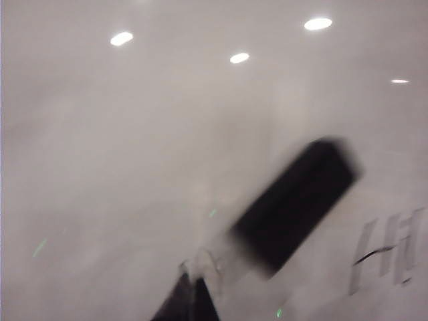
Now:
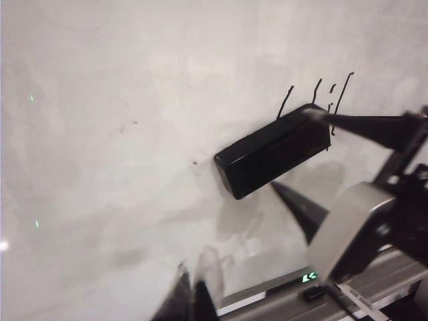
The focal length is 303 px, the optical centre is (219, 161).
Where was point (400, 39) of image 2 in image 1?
out of view
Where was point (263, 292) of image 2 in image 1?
out of view
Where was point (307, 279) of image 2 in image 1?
out of view
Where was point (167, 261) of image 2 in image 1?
out of view
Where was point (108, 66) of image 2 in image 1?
[227, 199]
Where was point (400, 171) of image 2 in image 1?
moved
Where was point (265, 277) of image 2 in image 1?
out of view
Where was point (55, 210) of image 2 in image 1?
out of view
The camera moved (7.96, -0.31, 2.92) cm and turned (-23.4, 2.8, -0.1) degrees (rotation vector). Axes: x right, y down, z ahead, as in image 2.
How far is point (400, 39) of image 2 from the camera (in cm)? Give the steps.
Same point in image 1: out of view, so can't triangulate
Depth by eye: about 35.8 cm
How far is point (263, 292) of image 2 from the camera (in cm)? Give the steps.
Same point in image 1: out of view, so can't triangulate
Depth by eye: about 46.4 cm
